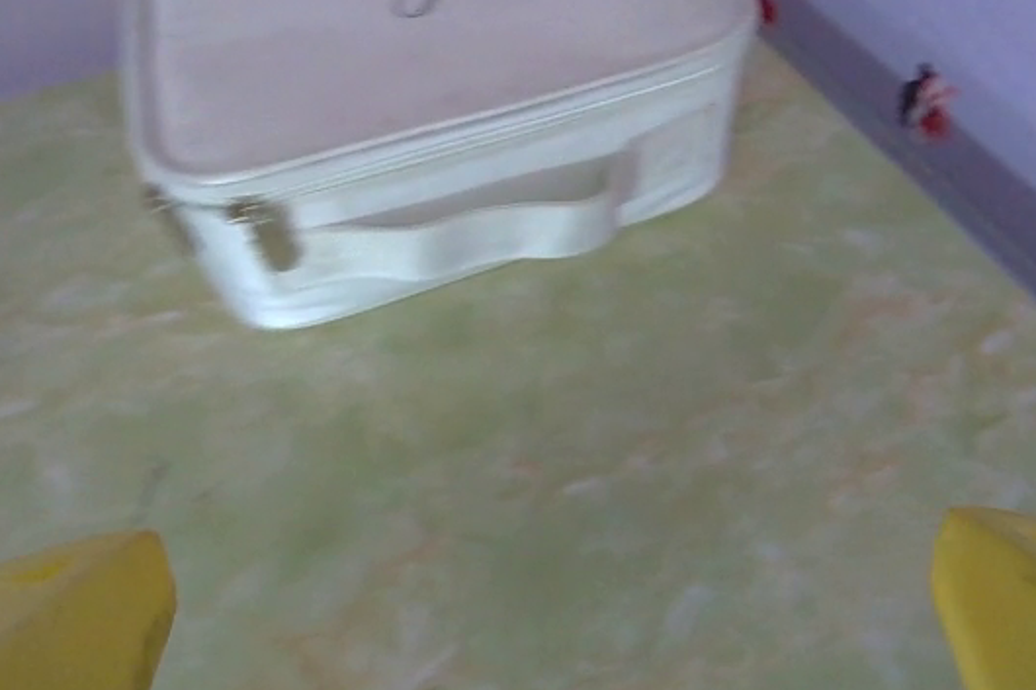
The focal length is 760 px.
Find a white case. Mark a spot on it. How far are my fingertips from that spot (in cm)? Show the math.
Where the fingertips would meet: at (547, 557), depth ≈ 9.3 cm
White case: at (431, 63), depth ≈ 30.3 cm
Forward = object depth - fingertip depth = 30.3 - 9.3 = 21.0 cm
Right of the fingertips ≈ -4.2 cm
Down from the fingertips ≈ -11.4 cm
Total distance = √(forward² + right² + down²) = √(21.0² + (-4.2)² + (-11.4)²) = 24.3 cm
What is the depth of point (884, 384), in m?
0.301
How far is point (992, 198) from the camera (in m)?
0.408
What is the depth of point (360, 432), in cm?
30.1
